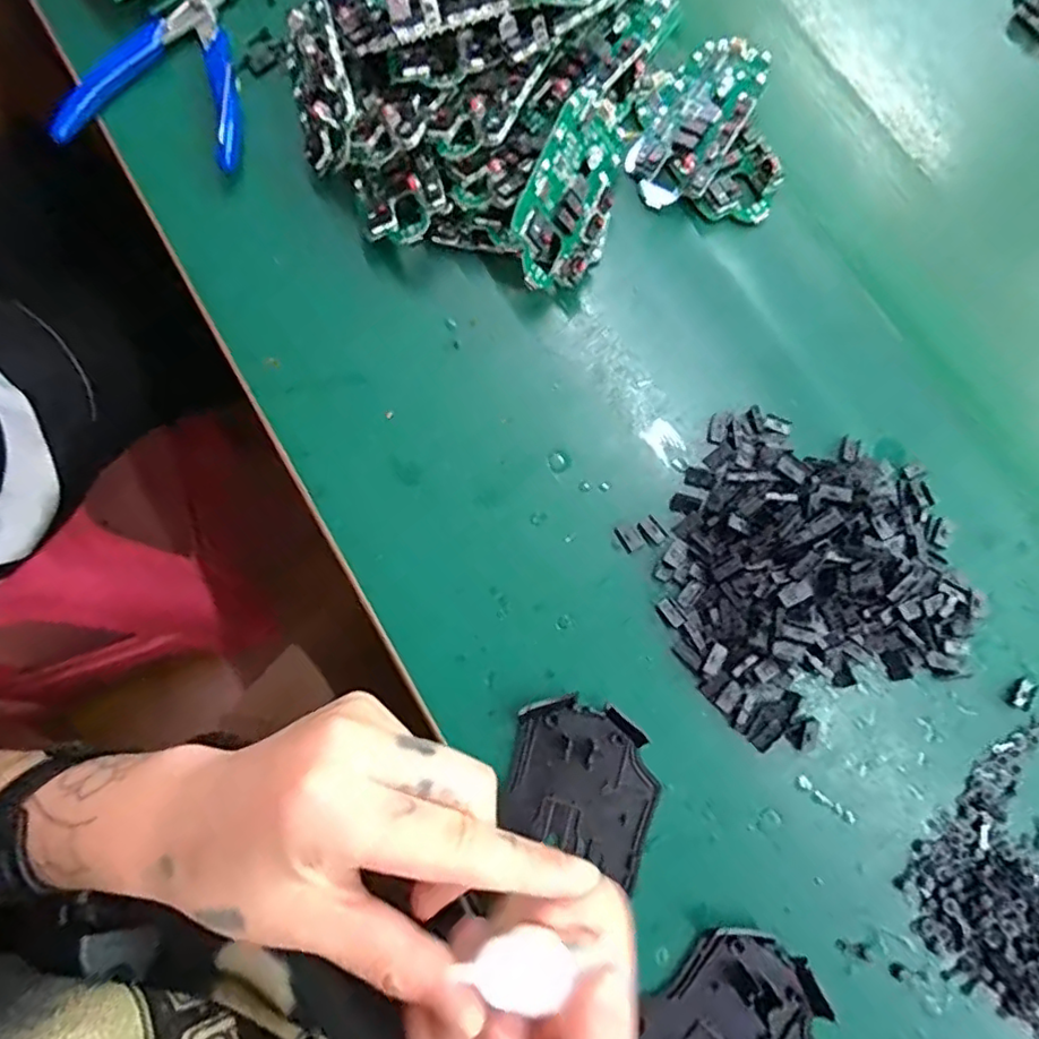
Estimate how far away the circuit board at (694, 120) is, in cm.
34.8
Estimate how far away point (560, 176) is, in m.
0.318
